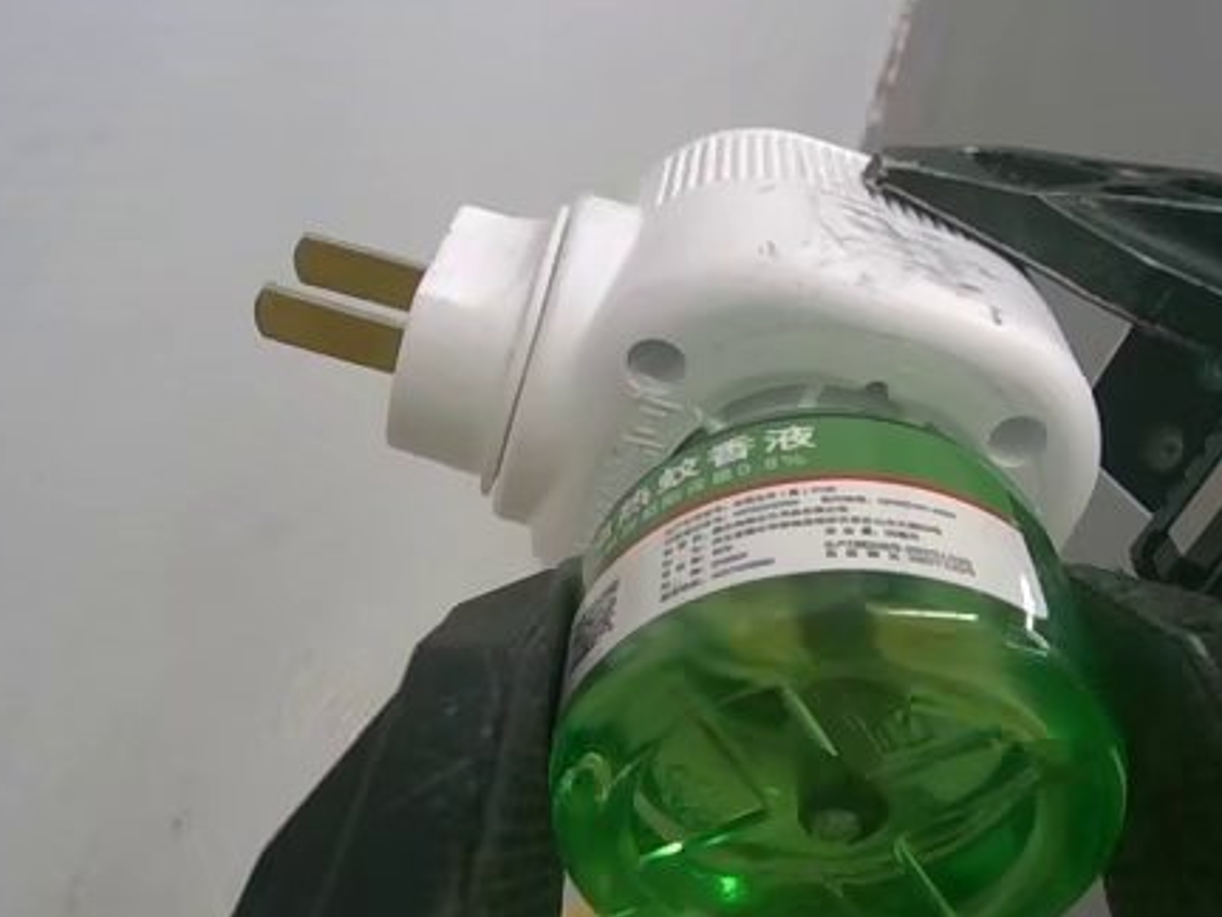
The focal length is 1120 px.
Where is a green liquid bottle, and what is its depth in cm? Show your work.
Location: (838, 765)
Edges: (567, 701), (1098, 701)
Span in pixels = 1098 − 567 = 531 px
Actual span ≈ 3.5 cm
Distance from the camera = focal length × actual span ÷ span in pixels = 1120 × 3.5 ÷ 531 = 7.4 cm
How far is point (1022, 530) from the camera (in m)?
0.08
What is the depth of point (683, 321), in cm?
9.1
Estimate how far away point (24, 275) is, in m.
0.19
